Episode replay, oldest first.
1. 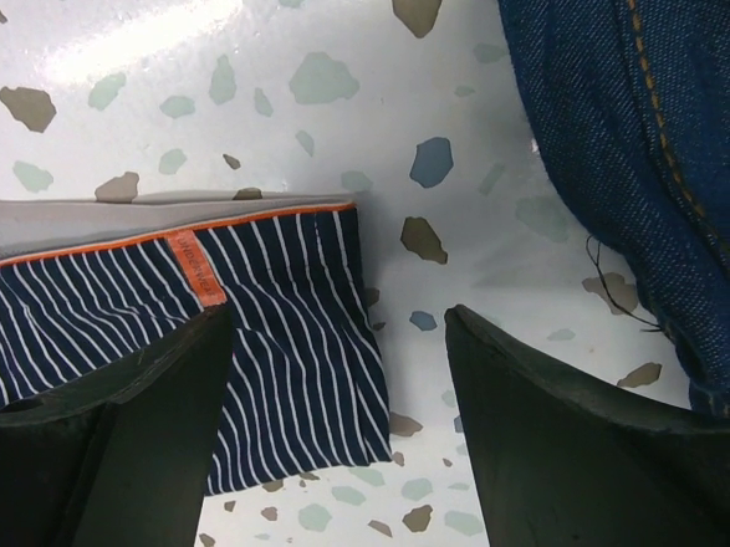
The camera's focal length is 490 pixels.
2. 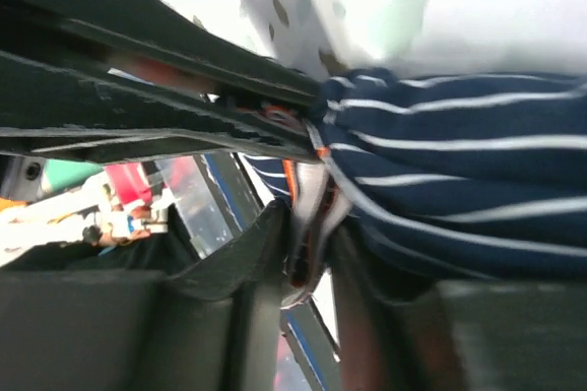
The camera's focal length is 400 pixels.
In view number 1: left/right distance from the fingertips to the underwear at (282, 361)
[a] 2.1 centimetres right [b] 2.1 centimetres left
b

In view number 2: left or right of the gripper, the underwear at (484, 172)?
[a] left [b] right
b

